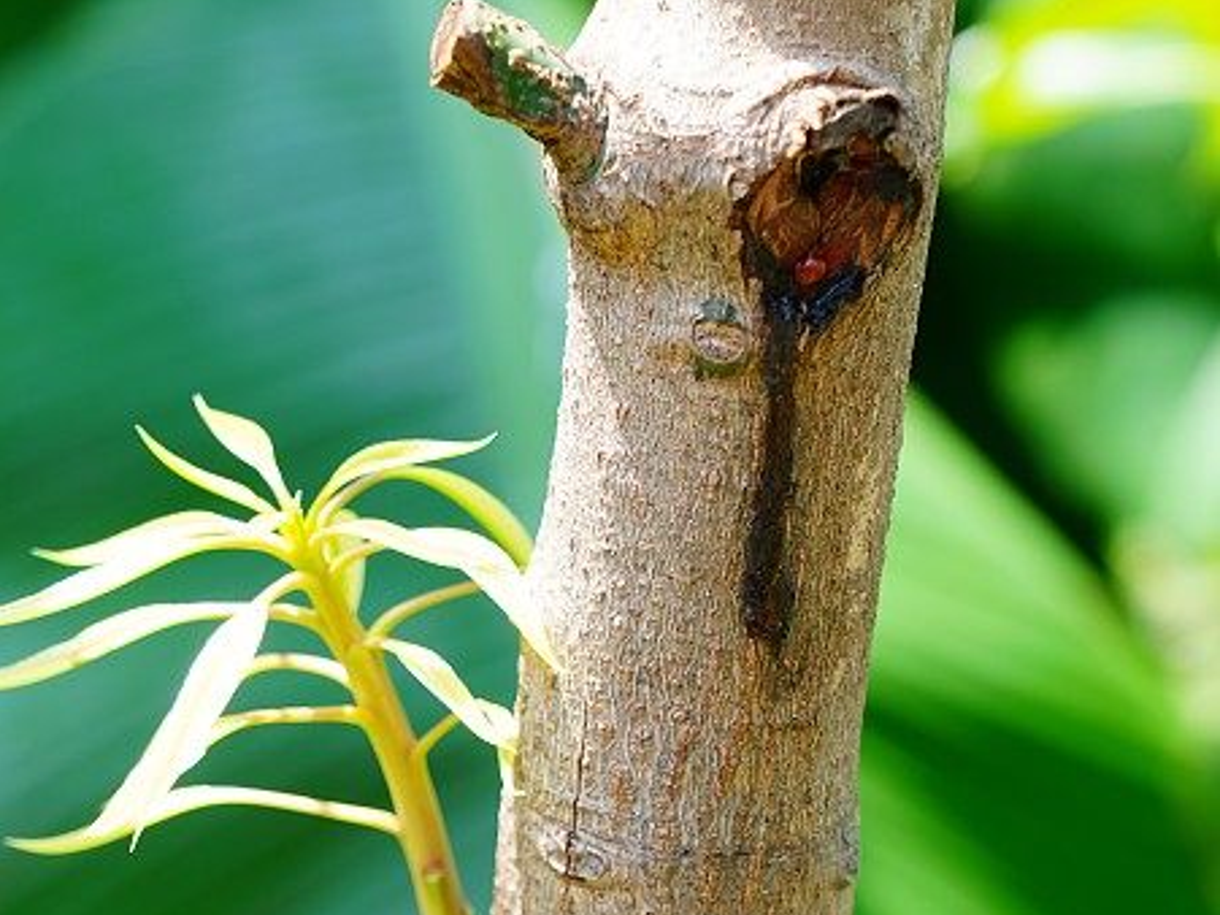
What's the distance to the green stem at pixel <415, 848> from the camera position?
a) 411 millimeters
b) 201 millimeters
a
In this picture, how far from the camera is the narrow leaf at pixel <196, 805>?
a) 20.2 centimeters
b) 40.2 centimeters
b
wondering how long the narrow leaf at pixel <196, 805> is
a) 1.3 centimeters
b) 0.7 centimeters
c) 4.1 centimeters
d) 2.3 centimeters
c
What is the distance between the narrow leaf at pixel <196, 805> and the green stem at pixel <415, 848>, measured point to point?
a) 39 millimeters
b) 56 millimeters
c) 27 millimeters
c
